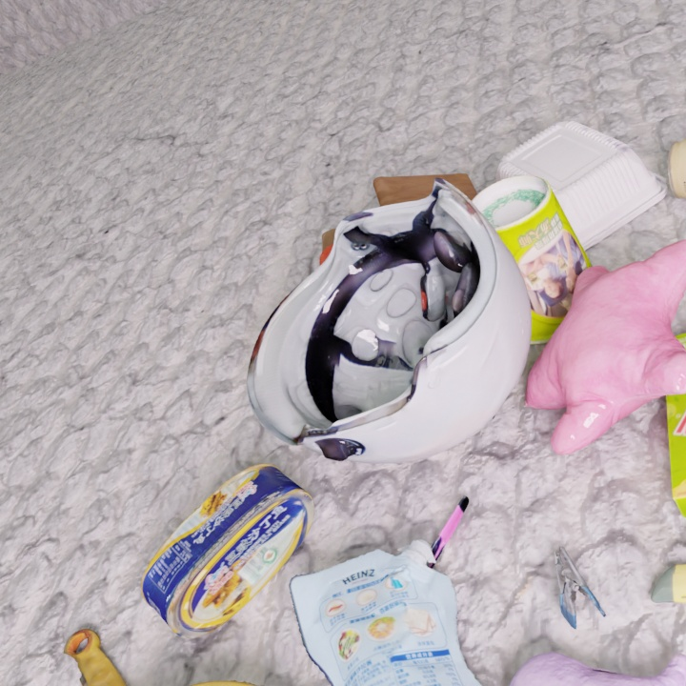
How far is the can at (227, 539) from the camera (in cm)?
70.3
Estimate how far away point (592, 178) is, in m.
0.886
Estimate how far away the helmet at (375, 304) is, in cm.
73.3
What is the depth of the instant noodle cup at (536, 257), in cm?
78.7
